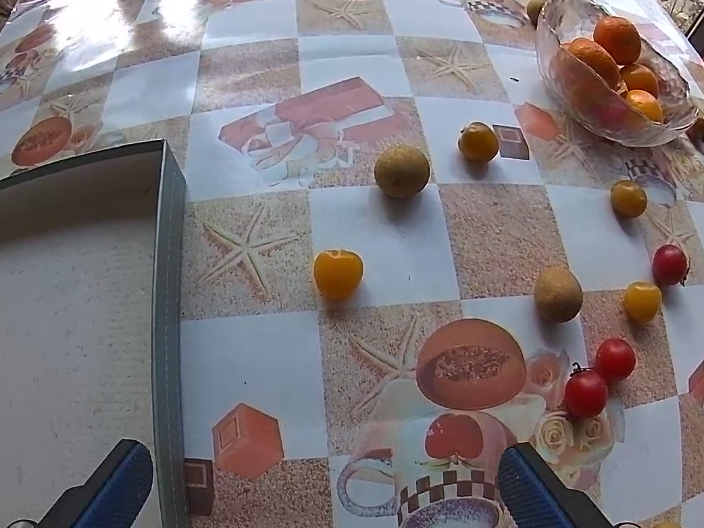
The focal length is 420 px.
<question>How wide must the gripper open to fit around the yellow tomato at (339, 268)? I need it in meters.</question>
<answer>Roughly 0.021 meters.</answer>
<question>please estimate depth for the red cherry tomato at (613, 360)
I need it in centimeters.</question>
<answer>16.1 centimeters, roughly.</answer>
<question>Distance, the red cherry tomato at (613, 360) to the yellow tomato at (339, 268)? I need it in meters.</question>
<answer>Straight line: 0.136 meters.</answer>
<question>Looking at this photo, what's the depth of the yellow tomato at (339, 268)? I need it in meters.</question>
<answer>Around 0.173 meters.</answer>
